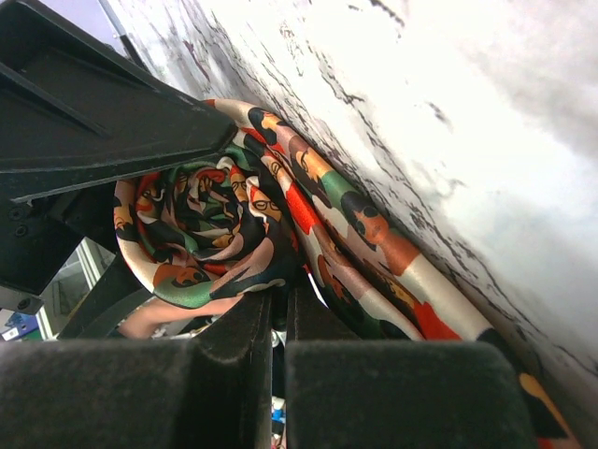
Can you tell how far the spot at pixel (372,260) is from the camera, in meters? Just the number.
0.080
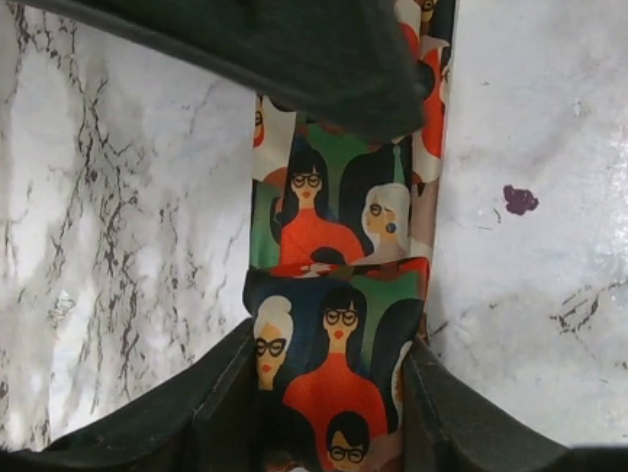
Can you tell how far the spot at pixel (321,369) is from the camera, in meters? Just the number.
0.122
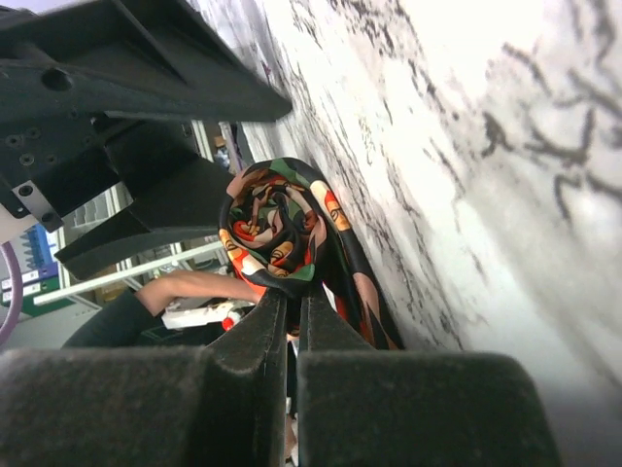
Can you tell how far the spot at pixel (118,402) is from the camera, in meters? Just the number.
0.032
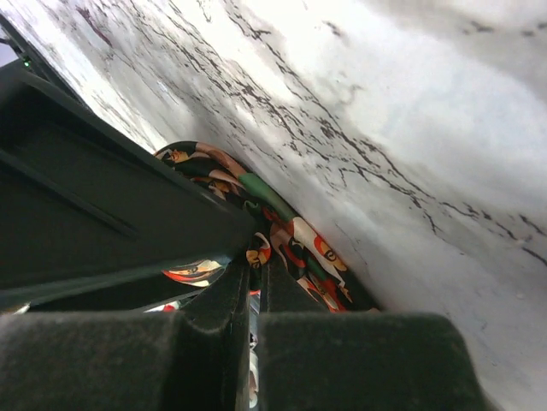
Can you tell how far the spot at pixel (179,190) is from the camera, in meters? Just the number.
0.107
